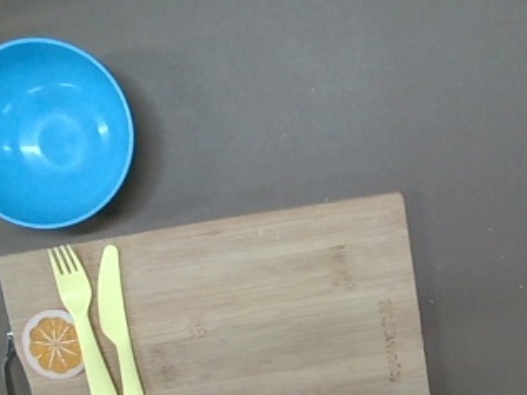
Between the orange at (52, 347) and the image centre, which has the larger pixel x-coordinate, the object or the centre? the centre
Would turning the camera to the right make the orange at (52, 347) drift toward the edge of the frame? yes
